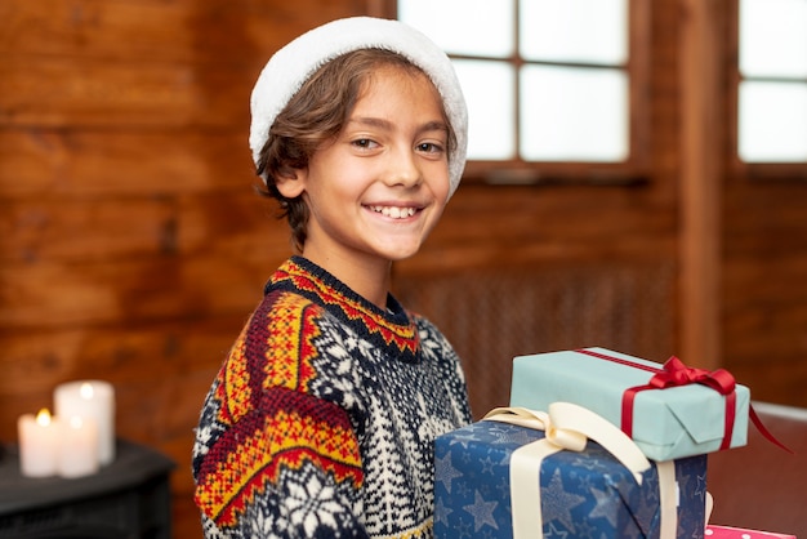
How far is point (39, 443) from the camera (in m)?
1.84
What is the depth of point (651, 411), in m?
0.85
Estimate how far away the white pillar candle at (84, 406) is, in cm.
194.3
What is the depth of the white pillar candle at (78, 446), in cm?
184.9
